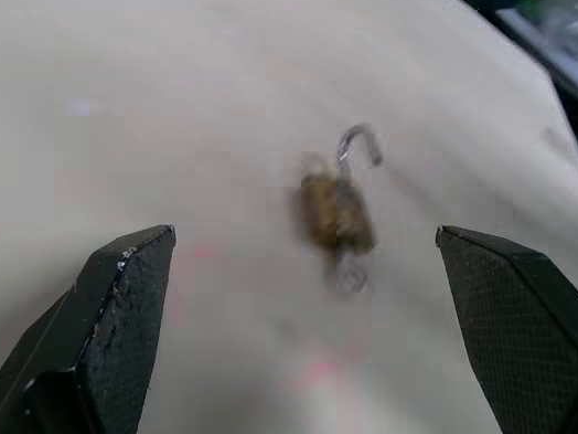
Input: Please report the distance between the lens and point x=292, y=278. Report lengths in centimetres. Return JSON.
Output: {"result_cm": 12.5}
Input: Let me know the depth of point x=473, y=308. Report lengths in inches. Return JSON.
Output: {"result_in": 3.5}
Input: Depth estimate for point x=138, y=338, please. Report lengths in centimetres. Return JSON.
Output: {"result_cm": 7.6}
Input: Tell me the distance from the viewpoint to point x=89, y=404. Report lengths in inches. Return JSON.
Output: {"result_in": 2.4}
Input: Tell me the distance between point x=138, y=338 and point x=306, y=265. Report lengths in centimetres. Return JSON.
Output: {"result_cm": 6.4}
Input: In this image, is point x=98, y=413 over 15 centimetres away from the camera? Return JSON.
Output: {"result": false}
